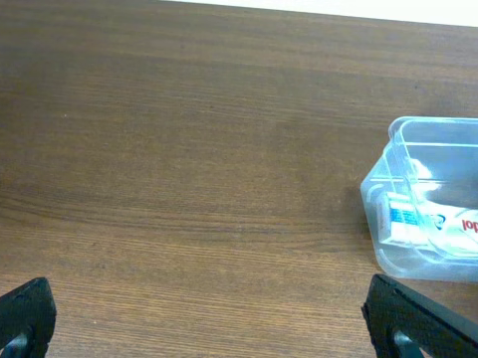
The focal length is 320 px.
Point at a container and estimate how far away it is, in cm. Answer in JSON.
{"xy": [454, 163], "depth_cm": 35.1}
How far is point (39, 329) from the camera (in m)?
0.09
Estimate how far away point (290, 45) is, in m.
0.50
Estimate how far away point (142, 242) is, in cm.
32.7
